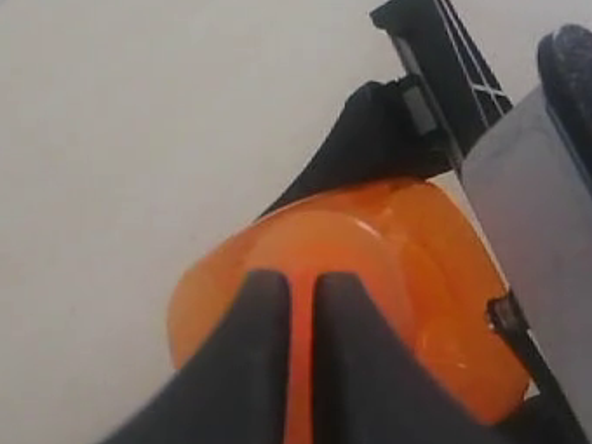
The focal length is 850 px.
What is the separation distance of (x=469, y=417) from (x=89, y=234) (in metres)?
0.434

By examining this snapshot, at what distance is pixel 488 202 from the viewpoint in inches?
6.79

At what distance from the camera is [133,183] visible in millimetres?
510

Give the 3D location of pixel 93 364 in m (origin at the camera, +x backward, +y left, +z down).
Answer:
(-0.453, 0.104, 0.072)

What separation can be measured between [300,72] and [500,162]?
1.288ft

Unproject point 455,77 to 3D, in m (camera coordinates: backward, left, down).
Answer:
(-0.230, -0.043, -0.039)

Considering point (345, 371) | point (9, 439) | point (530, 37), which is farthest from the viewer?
point (530, 37)

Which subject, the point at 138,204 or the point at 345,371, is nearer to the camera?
the point at 345,371

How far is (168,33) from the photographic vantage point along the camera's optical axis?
1.875 feet

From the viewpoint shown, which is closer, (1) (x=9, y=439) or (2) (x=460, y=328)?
(2) (x=460, y=328)

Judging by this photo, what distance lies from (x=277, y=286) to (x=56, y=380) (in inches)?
14.37

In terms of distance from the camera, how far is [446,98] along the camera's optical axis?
0.762 ft

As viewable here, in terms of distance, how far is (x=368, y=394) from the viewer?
0.085 metres

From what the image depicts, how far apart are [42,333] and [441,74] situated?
0.304 metres

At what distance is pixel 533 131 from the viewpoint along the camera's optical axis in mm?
159

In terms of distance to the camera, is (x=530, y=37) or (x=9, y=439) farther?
(x=530, y=37)

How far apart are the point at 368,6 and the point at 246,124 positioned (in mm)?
128

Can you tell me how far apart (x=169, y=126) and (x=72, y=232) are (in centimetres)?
8.9

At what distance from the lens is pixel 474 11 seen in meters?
0.569

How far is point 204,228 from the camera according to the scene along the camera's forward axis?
0.492m

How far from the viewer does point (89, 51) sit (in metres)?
0.567

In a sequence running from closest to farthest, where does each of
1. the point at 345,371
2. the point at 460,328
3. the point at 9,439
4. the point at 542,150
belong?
the point at 345,371 → the point at 542,150 → the point at 460,328 → the point at 9,439

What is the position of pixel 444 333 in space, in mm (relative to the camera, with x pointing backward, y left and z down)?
(-227, -39, 29)
